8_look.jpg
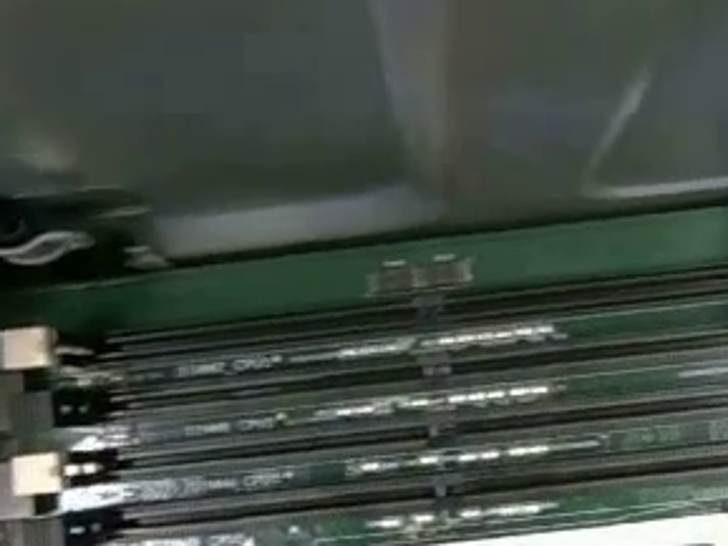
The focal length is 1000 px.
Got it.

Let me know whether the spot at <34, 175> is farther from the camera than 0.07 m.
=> Yes
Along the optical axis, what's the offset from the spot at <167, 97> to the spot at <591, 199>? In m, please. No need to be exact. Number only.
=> 0.06
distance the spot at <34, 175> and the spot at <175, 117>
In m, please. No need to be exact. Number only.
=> 0.03
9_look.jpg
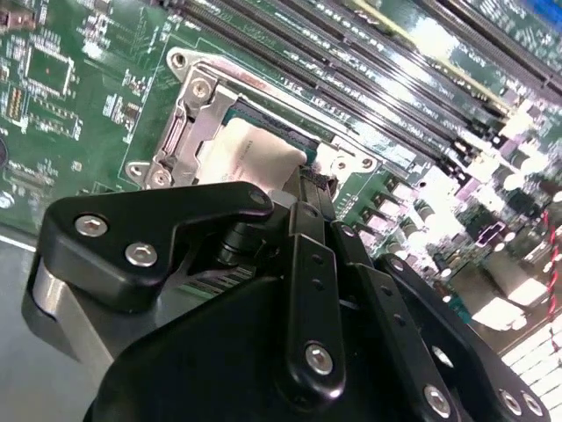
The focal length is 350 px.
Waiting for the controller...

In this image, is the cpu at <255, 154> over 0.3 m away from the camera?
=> No
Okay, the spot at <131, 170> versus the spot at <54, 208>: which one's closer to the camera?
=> spot at <54, 208>
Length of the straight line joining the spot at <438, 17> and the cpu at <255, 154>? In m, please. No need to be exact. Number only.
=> 0.09
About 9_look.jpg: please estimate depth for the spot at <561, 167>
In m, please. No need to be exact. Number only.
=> 0.17
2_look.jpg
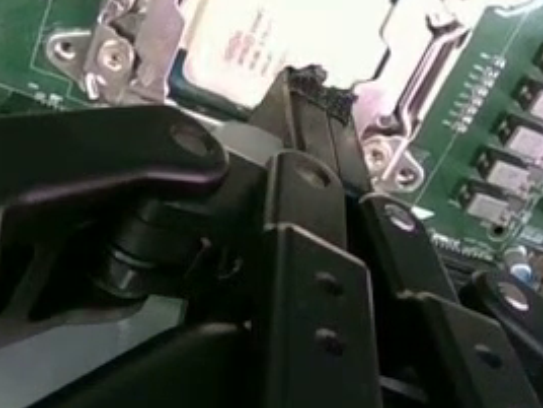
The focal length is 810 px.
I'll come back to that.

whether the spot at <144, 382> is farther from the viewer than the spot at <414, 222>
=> No
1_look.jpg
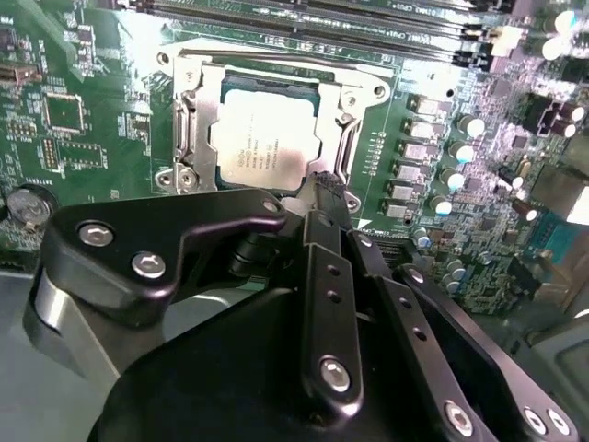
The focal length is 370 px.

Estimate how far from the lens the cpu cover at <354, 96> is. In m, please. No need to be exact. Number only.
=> 0.16
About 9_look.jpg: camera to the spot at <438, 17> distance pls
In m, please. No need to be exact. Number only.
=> 0.13
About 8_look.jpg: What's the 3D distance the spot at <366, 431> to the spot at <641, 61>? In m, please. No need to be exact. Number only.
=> 0.08
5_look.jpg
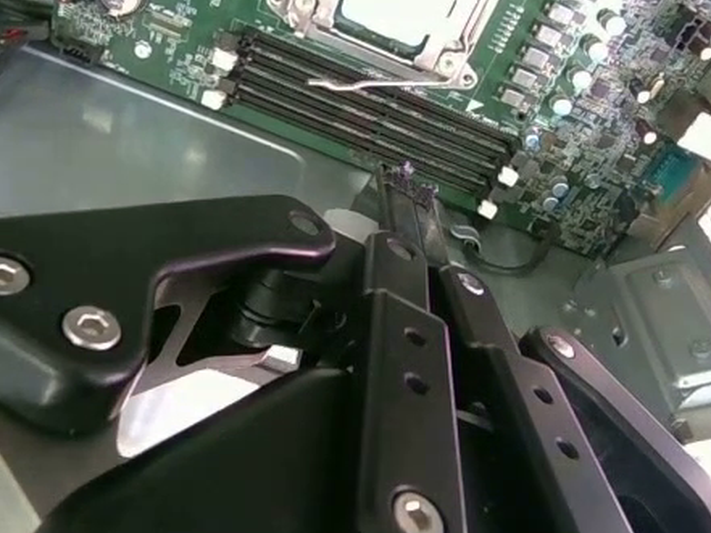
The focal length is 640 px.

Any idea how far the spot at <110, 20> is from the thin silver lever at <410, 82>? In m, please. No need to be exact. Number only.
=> 0.14
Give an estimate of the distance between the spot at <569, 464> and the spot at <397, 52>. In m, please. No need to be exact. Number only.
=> 0.23
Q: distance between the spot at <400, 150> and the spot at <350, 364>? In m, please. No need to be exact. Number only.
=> 0.23
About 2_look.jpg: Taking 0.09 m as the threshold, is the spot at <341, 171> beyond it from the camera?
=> Yes
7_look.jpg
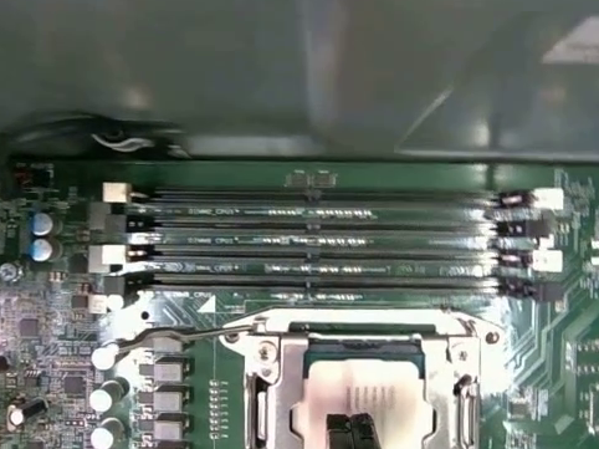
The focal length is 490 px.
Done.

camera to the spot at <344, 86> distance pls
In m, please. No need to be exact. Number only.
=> 0.10
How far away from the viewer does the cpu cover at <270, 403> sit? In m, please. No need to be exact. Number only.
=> 0.17
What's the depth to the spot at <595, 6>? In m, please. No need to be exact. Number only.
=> 0.06
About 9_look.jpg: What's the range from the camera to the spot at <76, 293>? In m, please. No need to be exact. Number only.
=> 0.07
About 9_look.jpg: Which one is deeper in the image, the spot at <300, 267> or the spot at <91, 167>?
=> spot at <91, 167>
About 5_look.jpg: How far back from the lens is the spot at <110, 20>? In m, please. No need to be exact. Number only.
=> 0.29
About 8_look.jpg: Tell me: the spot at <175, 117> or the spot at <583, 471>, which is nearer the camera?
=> spot at <175, 117>
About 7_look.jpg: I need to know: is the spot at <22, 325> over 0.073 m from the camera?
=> Yes
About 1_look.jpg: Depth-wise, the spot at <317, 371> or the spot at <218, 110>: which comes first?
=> spot at <317, 371>
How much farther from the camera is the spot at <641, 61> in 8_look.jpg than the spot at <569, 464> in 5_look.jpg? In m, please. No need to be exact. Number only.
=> 0.03
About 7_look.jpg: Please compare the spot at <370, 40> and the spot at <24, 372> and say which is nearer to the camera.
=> spot at <370, 40>
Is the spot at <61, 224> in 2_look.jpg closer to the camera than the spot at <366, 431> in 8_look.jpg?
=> Yes
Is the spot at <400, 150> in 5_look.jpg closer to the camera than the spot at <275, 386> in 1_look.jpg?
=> No
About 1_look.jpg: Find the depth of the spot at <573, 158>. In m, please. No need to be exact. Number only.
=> 0.17
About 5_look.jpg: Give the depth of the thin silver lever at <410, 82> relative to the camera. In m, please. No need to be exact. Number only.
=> 0.29
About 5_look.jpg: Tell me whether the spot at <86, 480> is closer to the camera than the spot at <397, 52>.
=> Yes
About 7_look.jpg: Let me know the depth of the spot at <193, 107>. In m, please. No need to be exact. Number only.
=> 0.13
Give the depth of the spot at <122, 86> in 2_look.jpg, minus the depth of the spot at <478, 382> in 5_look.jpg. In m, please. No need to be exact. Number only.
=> 0.09
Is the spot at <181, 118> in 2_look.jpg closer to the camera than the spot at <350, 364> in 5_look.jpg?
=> No
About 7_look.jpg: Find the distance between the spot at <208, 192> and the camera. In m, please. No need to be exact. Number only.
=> 0.18
